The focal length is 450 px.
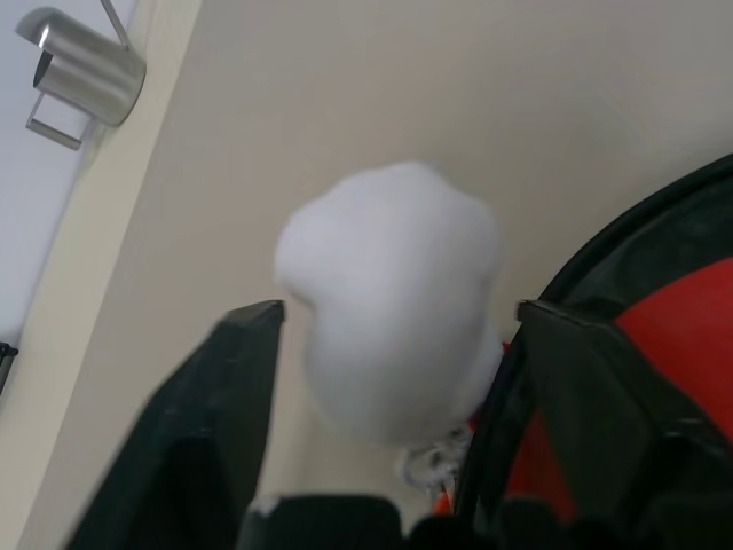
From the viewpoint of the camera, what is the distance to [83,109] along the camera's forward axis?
0.46m

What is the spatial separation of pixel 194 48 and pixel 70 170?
24.8 centimetres

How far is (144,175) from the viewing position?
399 millimetres

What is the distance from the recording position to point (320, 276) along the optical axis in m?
0.10

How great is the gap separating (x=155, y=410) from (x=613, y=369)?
0.07 metres

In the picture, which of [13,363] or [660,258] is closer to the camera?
[660,258]

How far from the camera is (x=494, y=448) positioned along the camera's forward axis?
0.11 metres

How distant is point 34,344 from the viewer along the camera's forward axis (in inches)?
19.59

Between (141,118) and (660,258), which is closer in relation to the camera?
(660,258)

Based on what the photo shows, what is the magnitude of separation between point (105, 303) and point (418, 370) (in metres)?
0.36

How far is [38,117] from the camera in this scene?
1.642ft

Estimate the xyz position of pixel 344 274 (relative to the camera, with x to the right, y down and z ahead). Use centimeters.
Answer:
(-0.5, -0.1, 9.5)

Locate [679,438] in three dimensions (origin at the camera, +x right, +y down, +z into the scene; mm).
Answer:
(43, 22, 61)

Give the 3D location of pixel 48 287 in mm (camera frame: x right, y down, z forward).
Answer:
(-367, 10, 513)

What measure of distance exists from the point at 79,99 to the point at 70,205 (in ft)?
0.47

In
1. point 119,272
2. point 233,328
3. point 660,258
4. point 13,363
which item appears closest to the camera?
point 233,328

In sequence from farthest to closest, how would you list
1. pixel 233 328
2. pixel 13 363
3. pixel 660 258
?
pixel 13 363 > pixel 660 258 > pixel 233 328

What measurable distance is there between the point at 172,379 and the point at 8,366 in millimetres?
581

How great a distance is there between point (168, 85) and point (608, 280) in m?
0.43

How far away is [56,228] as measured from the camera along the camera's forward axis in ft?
1.75

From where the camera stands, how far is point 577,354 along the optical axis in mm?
79

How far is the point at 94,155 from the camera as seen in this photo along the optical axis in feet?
1.73
